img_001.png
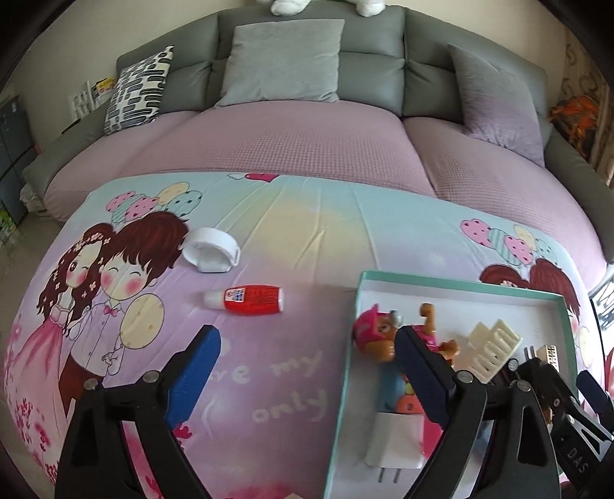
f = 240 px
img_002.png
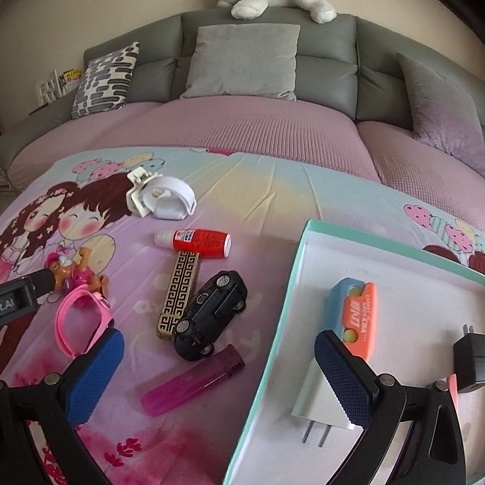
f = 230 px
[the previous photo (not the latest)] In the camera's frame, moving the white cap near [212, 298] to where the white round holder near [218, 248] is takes 0 centimetres to the right, 5 centimetres up and 1 centimetre forward.
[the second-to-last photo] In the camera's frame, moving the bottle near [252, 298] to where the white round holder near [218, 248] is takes 4 centimetres to the left, 5 centimetres up and 1 centimetre forward.
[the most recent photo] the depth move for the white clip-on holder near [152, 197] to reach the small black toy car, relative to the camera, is closer
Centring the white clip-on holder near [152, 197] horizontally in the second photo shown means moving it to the right.
